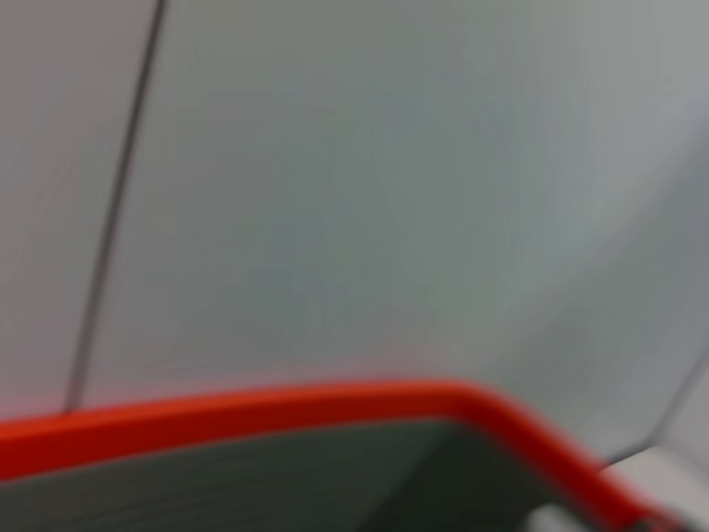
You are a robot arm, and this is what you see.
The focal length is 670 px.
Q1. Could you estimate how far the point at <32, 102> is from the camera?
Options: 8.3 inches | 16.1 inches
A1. 8.3 inches

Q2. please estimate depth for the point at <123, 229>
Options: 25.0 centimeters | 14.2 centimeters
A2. 25.0 centimeters

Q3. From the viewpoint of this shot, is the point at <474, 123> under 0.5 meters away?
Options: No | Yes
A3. Yes

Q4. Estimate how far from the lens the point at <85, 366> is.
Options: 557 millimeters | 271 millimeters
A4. 271 millimeters

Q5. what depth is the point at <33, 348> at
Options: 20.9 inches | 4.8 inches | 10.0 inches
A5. 10.0 inches

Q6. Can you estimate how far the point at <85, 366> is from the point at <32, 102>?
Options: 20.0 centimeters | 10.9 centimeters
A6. 10.9 centimeters

